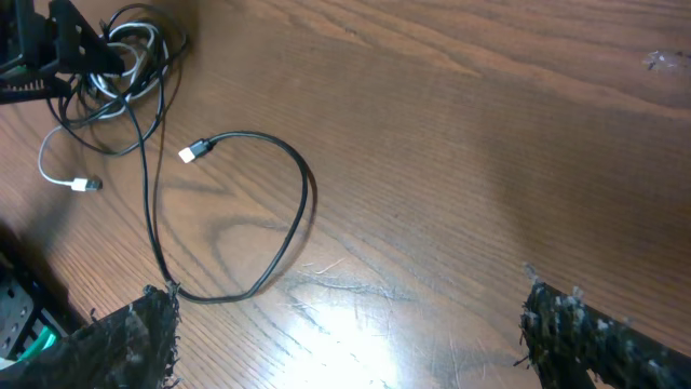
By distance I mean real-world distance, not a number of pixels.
Q1. Between the spot at pixel x=269, y=266 and the spot at pixel x=95, y=123, what's the distance?
A1. 324 millimeters.

Q2. farther from camera: the spot at pixel x=600, y=170 or the spot at pixel x=95, y=123?
A2. The spot at pixel x=95, y=123.

Q3. If I drew a straight line from the spot at pixel x=672, y=153 to the spot at pixel x=600, y=170, how long would it be?
A3. 40 millimeters.

Q4. How far away from the viewer does the spot at pixel x=320, y=160 sit?
A4. 316 millimeters.

Q5. Say which is more distant from the camera: the spot at pixel x=64, y=159 or the spot at pixel x=269, y=266.
A5. The spot at pixel x=64, y=159.

Q6. Estimate the camera's range to the spot at pixel x=672, y=153.
A6. 223 millimeters.

Q7. Need depth of the spot at pixel x=448, y=292 from the camera.
A7. 254 millimeters.

